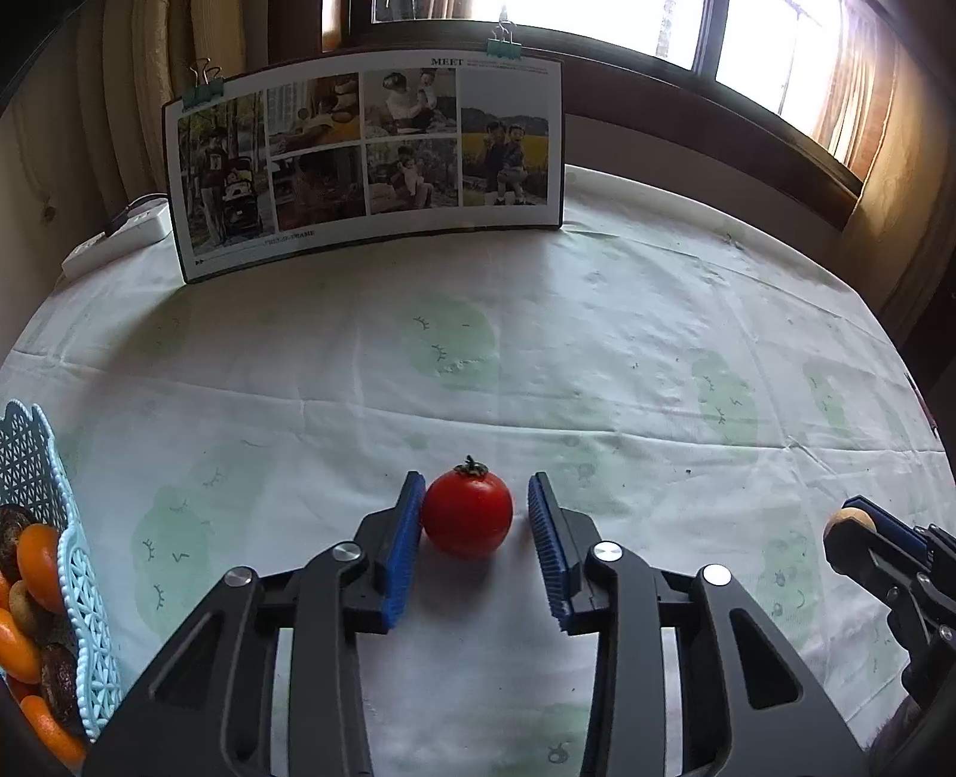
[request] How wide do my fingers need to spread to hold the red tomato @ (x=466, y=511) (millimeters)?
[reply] approximately 28 mm
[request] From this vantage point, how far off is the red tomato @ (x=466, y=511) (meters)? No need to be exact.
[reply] approximately 0.10 m
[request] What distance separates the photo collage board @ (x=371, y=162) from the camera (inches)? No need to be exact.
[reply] approximately 8 in
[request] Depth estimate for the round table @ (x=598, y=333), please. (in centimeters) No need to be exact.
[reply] approximately 19 cm
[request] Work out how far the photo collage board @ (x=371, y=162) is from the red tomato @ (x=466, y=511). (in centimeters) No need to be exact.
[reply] approximately 22 cm
